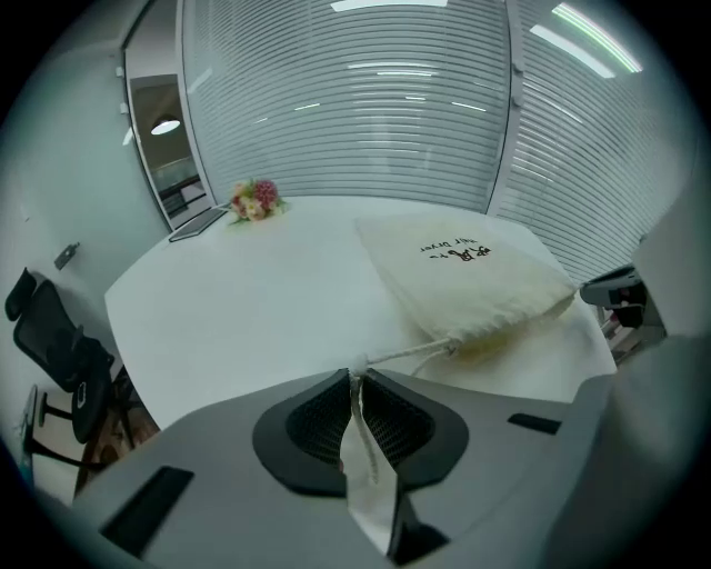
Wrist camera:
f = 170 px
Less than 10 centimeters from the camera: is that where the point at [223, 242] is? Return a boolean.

false

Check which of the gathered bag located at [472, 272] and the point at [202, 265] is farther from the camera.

The point at [202, 265] is further.

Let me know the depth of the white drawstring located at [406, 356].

I'd estimate 14.5 centimeters.

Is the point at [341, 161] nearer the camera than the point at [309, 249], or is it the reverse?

The point at [309, 249], it seems.

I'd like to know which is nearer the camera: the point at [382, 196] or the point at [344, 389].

The point at [344, 389] is in front.

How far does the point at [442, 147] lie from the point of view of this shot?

I'd say 33.9 centimeters.

